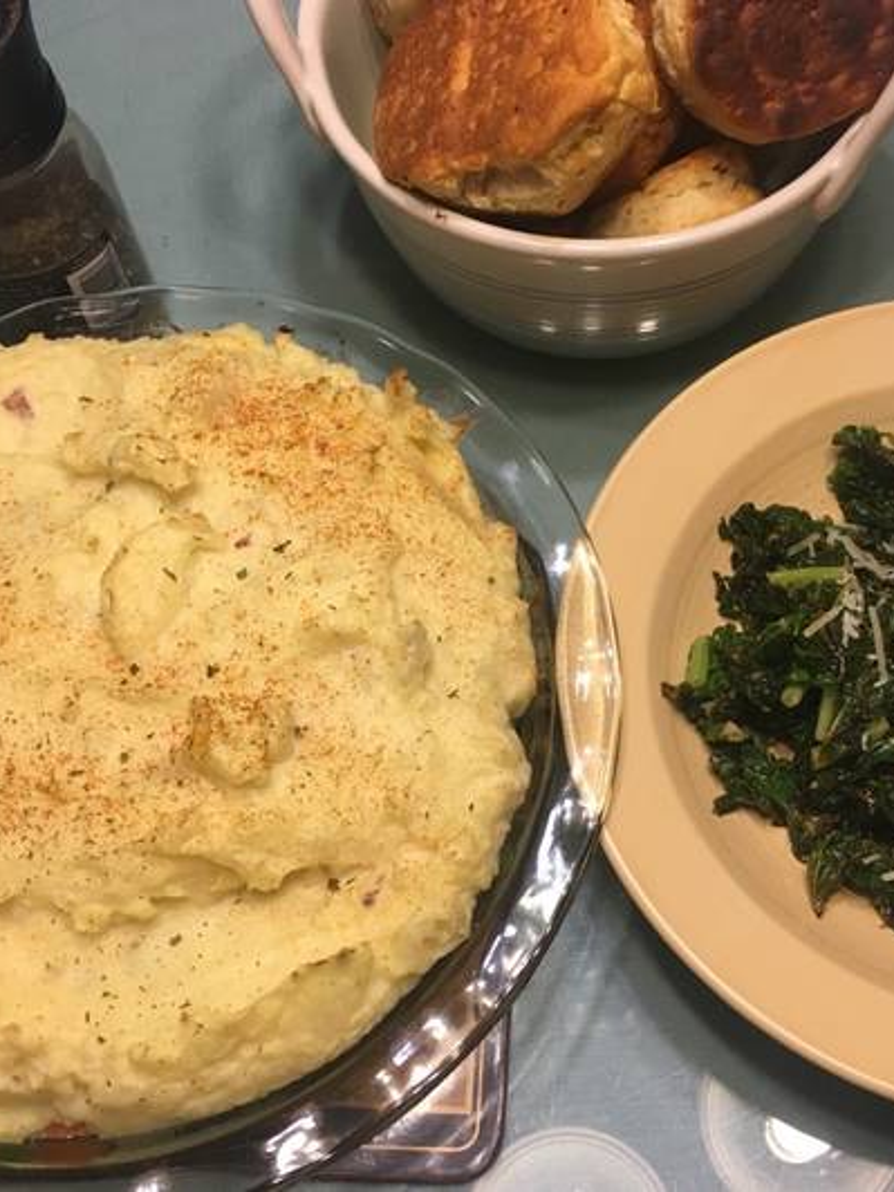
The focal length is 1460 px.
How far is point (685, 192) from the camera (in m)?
0.48
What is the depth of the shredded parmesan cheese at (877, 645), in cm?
46.2
